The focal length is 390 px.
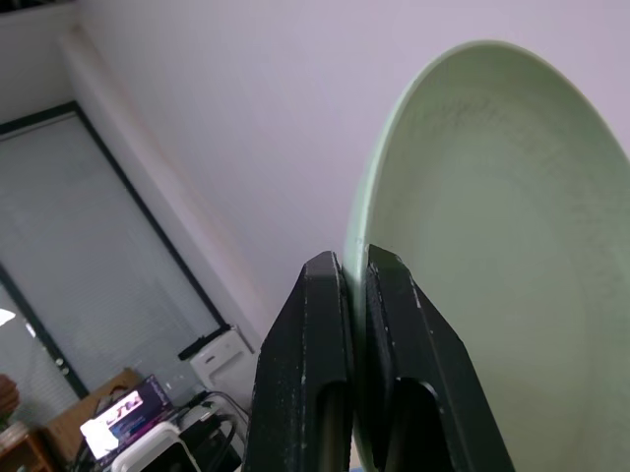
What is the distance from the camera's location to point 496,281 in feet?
0.473

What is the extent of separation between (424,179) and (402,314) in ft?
0.239

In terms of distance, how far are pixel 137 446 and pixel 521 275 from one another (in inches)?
10.28

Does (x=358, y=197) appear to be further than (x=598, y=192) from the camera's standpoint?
No

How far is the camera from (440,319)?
0.226 feet

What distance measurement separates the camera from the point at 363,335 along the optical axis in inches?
2.93

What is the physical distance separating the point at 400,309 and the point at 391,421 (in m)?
0.019

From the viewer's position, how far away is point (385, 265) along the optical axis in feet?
0.259

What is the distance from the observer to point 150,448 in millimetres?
259

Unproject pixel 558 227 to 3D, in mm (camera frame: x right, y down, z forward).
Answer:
(110, -3, 172)

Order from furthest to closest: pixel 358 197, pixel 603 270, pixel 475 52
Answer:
pixel 603 270, pixel 475 52, pixel 358 197

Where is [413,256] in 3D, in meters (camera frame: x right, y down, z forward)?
(0.033, 0.007, 0.123)

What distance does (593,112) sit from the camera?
16.9cm

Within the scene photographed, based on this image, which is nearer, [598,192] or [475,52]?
[475,52]

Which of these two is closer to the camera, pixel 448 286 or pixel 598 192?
pixel 448 286

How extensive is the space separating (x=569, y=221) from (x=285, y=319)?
163 millimetres

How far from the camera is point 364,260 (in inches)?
3.19

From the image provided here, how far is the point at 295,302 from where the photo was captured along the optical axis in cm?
7.2

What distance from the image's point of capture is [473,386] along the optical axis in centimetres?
6.1

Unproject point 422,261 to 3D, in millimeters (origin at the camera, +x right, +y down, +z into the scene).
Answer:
(36, 8, 126)

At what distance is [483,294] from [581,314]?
0.065 meters

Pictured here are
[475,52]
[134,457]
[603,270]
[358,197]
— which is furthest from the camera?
[134,457]

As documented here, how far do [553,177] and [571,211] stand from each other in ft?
0.063
